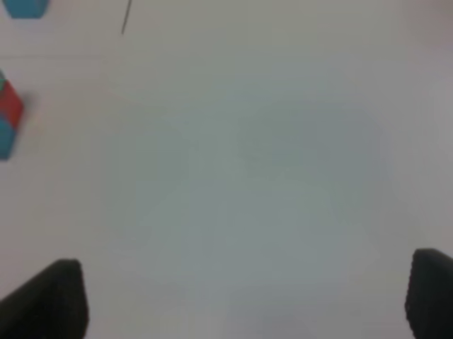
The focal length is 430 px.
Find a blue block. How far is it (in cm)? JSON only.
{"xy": [7, 132], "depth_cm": 46.1}
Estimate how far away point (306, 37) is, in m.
0.576
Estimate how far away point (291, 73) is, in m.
0.536
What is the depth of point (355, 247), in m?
0.398
